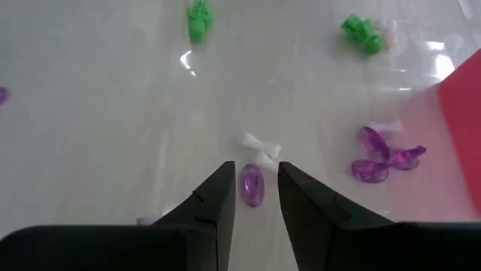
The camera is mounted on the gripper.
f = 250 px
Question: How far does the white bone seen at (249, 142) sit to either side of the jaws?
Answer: Left 0.004 m

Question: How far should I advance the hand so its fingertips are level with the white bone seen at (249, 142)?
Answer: 0.043 m

